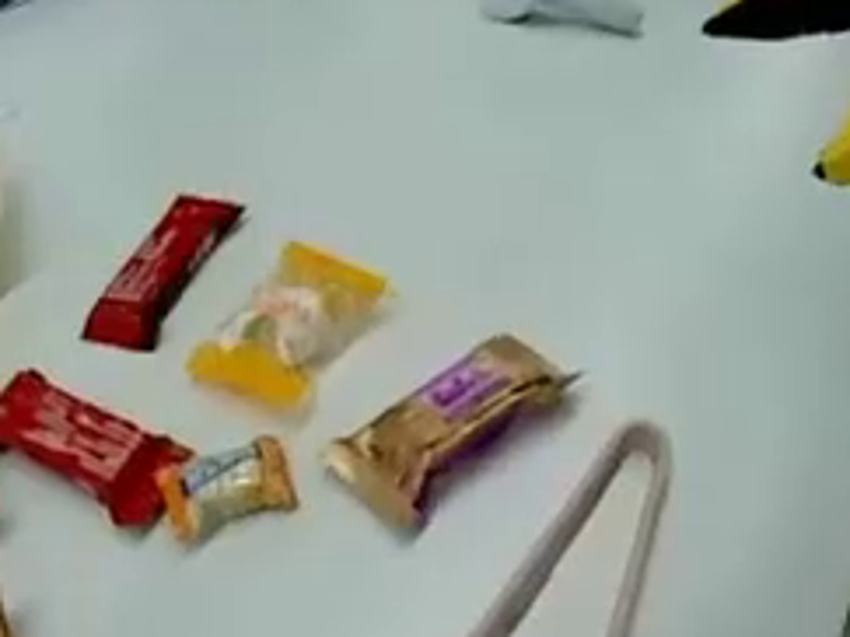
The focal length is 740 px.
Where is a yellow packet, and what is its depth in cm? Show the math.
Pixel: (320, 302)
Edges: (252, 299), (329, 359)
Span in pixels = √((329 - 252)² + (359 - 299)²) = 98 px
Actual span ≈ 3.6 cm
Depth = focal length × actual span / span in pixels = 740 × 3.6 / 98 = 27.2 cm
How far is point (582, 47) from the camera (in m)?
0.484
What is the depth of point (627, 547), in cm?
22.0
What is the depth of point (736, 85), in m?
0.449
